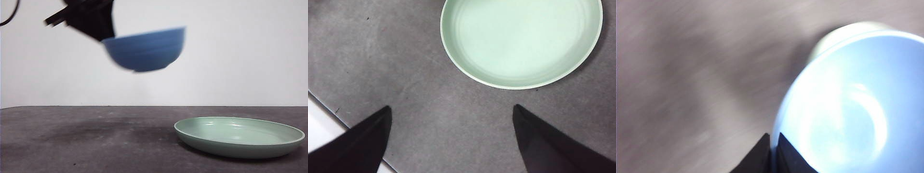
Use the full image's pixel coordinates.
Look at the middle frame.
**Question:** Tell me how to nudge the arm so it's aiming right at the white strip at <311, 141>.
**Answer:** 20.7 cm left / 17.1 cm down

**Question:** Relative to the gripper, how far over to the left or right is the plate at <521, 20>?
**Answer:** 9.5 cm right

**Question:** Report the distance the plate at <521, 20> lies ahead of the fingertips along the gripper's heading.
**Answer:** 21.8 cm

